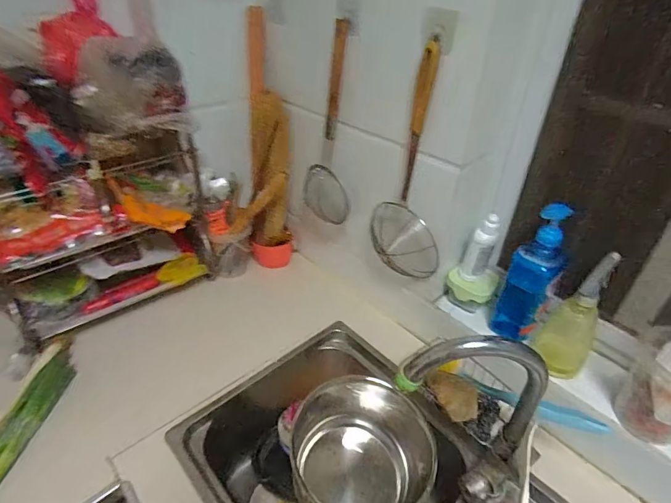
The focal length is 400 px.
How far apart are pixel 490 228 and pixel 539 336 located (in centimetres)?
20.6

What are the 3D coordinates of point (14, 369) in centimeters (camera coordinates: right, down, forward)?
(-62.8, 23.1, 78.7)

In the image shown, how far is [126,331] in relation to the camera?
2.910ft

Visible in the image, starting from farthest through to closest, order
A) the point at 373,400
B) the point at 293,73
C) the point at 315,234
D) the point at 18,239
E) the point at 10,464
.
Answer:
the point at 315,234 → the point at 293,73 → the point at 18,239 → the point at 10,464 → the point at 373,400

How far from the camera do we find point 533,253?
679mm

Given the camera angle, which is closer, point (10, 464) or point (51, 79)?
point (10, 464)

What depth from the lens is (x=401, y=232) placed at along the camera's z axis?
744mm

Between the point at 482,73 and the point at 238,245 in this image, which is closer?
the point at 482,73

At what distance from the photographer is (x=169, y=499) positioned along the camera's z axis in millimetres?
637

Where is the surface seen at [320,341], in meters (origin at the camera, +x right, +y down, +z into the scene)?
(-0.033, 0.200, 0.889)

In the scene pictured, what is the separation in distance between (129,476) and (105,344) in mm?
304

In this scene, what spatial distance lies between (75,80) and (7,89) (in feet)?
0.39

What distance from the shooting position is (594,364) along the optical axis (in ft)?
2.40

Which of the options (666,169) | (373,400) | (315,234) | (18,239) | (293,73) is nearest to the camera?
(373,400)

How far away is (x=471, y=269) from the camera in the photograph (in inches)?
30.79

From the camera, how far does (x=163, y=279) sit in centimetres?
95.1

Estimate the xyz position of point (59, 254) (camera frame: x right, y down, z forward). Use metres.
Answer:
(-0.529, 0.005, 0.771)

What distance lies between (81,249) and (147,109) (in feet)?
1.01

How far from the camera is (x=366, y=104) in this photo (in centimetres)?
89.7

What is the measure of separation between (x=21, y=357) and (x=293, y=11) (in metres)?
0.90

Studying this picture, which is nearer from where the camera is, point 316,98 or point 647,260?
point 647,260

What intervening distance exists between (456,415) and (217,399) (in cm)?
45.4

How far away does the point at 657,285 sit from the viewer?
62.8cm
